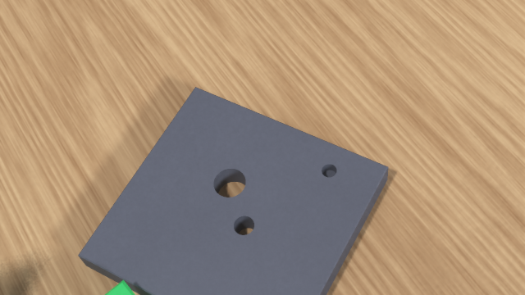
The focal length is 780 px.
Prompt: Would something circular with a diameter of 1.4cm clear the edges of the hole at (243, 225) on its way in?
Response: No

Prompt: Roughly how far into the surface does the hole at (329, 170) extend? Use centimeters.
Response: 0.5

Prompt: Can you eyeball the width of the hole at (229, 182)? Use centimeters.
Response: 1.4

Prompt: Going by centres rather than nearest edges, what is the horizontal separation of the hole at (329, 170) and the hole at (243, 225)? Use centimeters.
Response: 4.2

